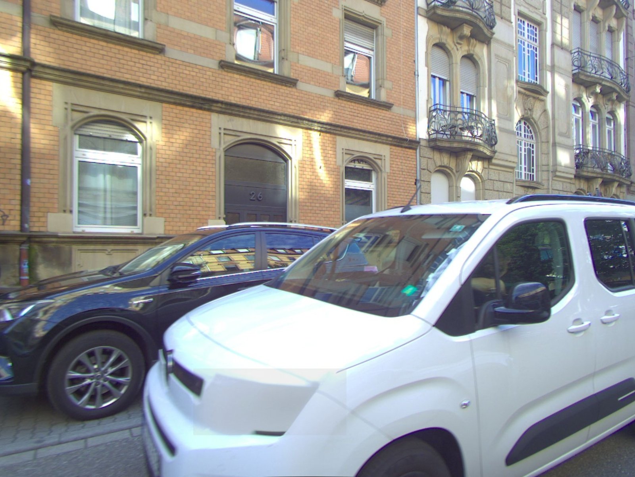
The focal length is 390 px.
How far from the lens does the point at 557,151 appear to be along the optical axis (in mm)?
14415

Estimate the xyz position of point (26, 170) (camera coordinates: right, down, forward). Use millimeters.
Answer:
(-4611, -1034, 6169)

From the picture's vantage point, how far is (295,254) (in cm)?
306

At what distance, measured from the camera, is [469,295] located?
265cm

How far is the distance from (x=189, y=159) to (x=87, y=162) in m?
1.82

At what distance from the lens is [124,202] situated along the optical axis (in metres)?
7.50

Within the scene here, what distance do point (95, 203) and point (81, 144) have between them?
1.05m

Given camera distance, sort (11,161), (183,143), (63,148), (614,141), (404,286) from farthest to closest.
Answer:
1. (614,141)
2. (183,143)
3. (63,148)
4. (11,161)
5. (404,286)

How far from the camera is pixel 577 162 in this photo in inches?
590

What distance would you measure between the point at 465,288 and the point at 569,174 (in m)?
15.7

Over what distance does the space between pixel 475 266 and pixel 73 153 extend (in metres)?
7.08

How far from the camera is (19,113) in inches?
242

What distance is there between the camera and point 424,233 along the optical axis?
259 centimetres

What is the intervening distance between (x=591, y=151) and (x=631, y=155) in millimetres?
4189

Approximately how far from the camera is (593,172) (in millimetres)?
15369

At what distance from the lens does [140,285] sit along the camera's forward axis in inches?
139

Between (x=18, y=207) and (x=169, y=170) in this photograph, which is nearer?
(x=18, y=207)

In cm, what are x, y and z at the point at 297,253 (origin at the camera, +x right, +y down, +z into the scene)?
(-17, 12, 329)

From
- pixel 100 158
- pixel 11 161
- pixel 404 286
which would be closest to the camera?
pixel 404 286

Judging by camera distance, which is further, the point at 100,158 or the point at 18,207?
the point at 100,158

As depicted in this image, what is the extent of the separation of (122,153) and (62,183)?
1138 mm

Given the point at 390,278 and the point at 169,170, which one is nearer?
the point at 390,278

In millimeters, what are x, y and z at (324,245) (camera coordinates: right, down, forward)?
(54, 54, 3263)
